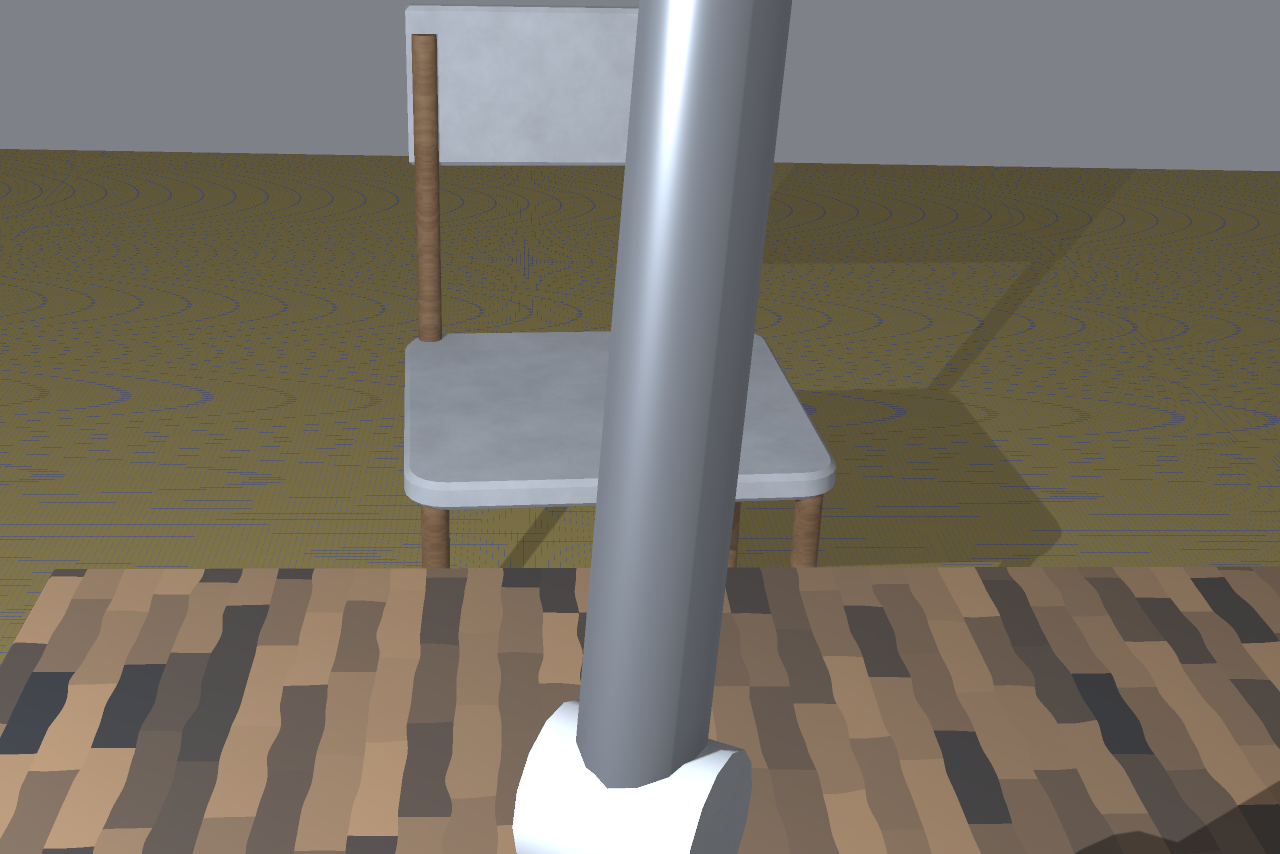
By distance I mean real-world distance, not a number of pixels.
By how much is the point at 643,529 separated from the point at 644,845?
0.334 feet

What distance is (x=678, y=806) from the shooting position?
487mm

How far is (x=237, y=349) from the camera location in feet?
10.058

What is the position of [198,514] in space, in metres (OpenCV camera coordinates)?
(-0.684, 0.136, 2.432)

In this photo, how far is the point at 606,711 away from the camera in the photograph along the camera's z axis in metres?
0.490

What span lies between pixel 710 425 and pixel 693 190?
0.228ft

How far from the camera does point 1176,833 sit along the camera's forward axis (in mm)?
815

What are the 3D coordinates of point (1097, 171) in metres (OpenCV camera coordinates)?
(1.334, -0.745, 4.574)

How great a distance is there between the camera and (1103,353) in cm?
321.2

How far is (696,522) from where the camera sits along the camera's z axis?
468mm

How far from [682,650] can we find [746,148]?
0.503 ft

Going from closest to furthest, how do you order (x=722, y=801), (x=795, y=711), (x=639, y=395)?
(x=639, y=395)
(x=722, y=801)
(x=795, y=711)

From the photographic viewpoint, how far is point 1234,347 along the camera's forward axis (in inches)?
128.77

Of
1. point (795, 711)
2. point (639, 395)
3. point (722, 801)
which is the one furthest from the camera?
point (795, 711)

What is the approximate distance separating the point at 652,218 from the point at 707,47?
5.0 centimetres

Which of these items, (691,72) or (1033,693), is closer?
(691,72)

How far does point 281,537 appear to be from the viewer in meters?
2.374

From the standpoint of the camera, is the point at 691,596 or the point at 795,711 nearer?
the point at 691,596

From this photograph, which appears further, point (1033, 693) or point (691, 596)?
point (1033, 693)

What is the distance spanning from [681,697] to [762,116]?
0.179 m

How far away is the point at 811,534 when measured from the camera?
1.608 metres

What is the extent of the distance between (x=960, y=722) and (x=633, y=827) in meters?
0.452

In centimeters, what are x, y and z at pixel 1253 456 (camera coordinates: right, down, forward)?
(108.3, 5.2, 277.0)
